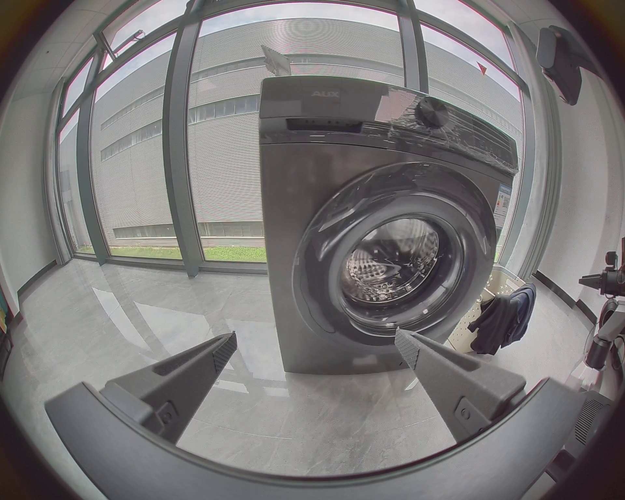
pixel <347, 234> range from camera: 28.9 cm
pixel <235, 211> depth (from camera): 106.8 cm
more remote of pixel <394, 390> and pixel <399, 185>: Pixel <394, 390>
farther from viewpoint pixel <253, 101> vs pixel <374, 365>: Pixel <253, 101>
